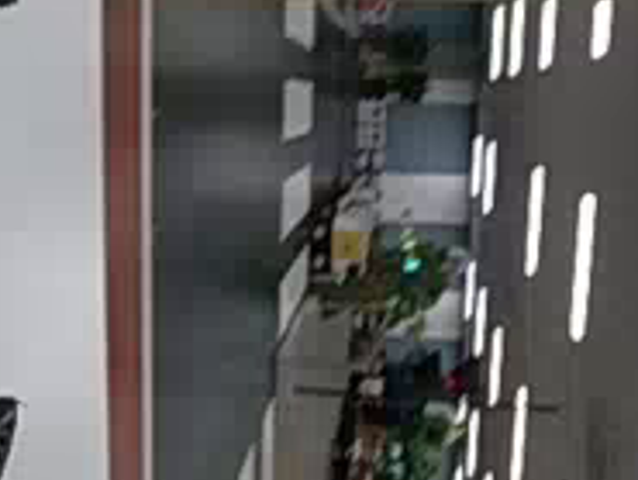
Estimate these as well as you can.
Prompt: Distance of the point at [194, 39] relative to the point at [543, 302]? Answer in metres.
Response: They're about 5.561 metres apart.

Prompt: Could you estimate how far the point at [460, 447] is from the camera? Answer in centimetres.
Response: Depth: 1103.4 centimetres.

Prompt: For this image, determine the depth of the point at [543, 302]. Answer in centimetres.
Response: That's 812.9 centimetres.

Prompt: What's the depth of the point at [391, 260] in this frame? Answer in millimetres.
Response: About 10122 millimetres from the camera.

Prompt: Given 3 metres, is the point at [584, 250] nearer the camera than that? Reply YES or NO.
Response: NO

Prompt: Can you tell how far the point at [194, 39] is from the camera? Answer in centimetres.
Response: 381.2 centimetres.

